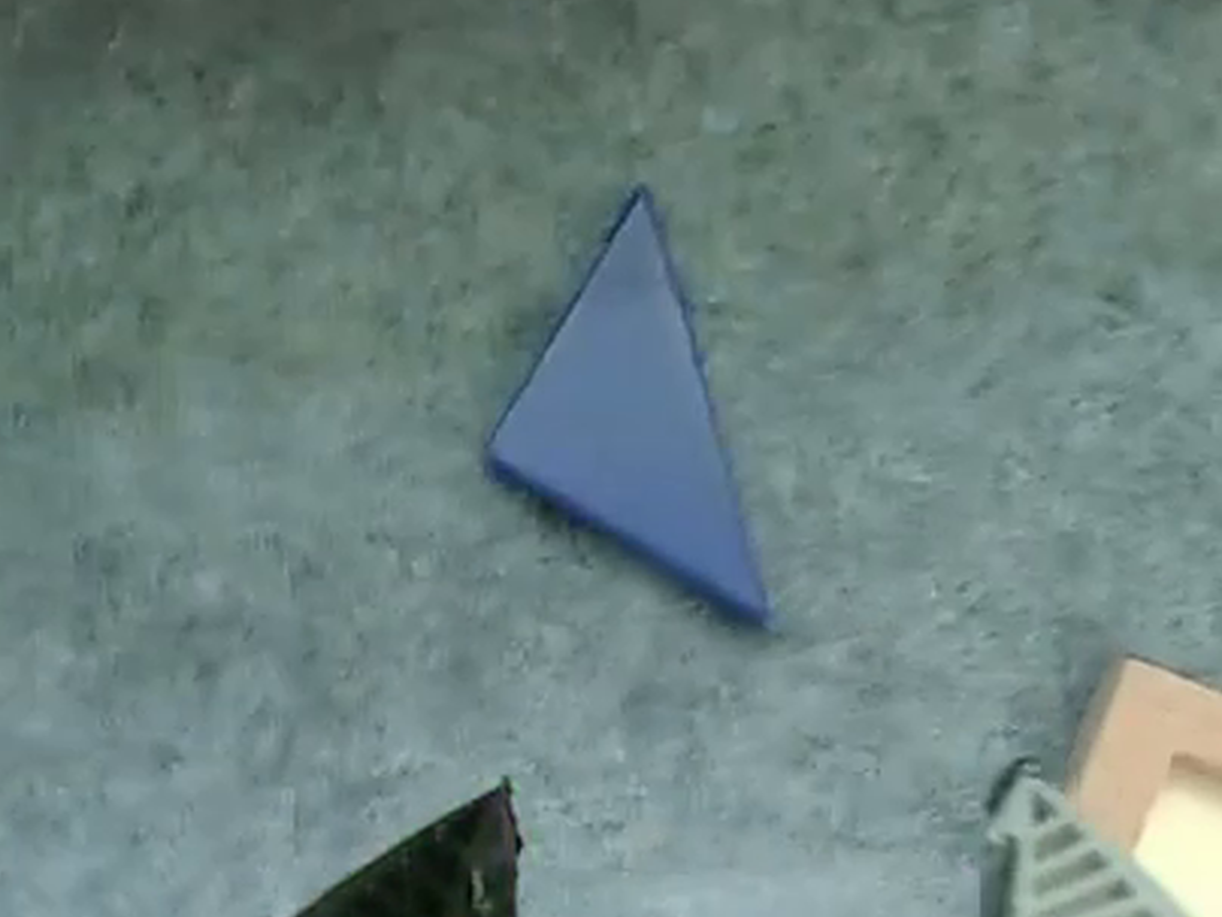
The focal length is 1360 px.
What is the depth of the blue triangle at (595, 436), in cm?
19.5
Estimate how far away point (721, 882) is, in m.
0.197
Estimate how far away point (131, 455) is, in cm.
20.7
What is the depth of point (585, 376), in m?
0.197
